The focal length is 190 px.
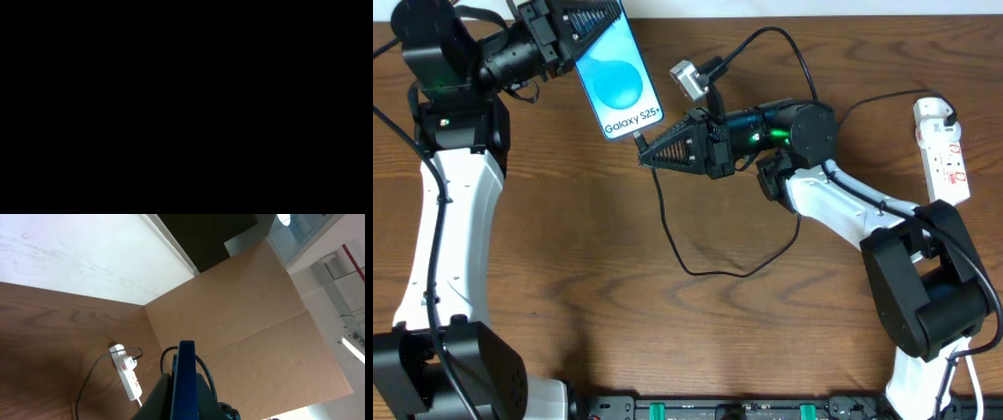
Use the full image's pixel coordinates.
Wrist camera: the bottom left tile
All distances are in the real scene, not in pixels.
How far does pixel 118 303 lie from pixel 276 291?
2.525 feet

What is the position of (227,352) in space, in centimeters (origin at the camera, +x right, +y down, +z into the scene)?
(22.7, 18.2, 97.2)

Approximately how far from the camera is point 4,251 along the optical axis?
365 millimetres

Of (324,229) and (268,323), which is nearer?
(268,323)

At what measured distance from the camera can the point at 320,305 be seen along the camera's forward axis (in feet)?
10.293

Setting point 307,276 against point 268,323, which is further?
point 307,276

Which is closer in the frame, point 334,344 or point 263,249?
point 263,249

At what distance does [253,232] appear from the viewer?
100.2 centimetres

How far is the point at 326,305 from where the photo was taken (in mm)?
3117

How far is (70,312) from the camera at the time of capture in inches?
23.16

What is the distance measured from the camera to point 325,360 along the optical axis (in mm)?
838

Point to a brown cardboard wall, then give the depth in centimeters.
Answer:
[239,323], 95.5 centimeters

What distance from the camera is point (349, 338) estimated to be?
2.988 m

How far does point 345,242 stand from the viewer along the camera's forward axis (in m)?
2.570

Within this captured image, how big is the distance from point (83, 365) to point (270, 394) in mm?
840

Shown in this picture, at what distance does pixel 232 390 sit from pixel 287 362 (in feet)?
0.981

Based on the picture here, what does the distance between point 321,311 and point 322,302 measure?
0.512ft

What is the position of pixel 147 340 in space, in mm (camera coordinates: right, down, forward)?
(-192, 123, 977)
